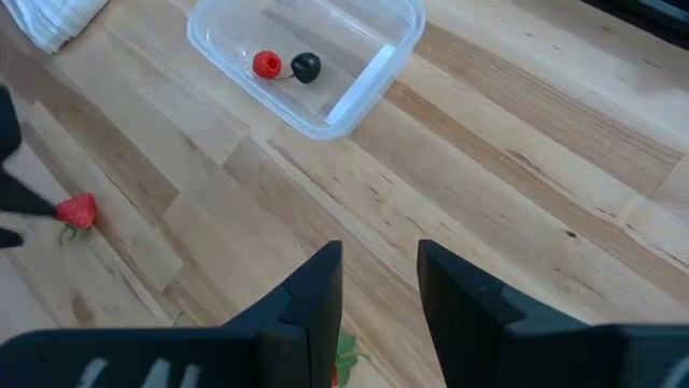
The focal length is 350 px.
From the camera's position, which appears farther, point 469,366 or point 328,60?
point 328,60

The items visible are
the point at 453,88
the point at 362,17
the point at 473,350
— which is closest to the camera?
the point at 473,350

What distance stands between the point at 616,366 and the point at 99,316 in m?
0.41

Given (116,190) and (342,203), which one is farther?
(116,190)

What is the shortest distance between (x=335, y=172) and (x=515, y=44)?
0.561 ft

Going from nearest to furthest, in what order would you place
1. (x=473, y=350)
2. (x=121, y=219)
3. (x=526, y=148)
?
(x=473, y=350)
(x=526, y=148)
(x=121, y=219)

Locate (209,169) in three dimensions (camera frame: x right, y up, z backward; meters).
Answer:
(-0.130, 0.024, -0.323)

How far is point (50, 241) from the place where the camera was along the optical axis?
0.36m

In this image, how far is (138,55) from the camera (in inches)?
14.64

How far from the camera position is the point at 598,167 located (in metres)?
0.24

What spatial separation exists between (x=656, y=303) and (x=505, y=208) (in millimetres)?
103

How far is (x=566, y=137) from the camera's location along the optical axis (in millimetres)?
246

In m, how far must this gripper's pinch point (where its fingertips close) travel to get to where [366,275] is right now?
0.16

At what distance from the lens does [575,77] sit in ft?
0.82

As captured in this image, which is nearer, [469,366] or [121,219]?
[469,366]

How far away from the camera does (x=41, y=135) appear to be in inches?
15.43

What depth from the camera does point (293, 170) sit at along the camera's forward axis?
29.9 cm

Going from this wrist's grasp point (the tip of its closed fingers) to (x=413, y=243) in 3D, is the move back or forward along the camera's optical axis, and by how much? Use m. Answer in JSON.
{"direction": "forward", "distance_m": 0.153}

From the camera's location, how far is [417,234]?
0.862 feet

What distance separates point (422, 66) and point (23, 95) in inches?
18.33

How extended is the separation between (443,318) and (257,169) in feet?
0.83

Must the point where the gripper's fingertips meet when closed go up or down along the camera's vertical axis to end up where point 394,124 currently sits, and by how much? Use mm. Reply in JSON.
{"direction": "up", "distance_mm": 76}

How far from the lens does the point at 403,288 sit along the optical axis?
0.26m

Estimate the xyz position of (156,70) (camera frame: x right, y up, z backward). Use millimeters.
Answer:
(-202, 130, -361)

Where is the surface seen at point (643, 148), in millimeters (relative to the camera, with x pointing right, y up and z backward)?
(196, 32, -231)

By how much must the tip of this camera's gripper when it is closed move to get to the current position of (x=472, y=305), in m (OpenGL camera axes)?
(0.014, -0.003, 0.040)

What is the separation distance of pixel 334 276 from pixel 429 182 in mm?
198
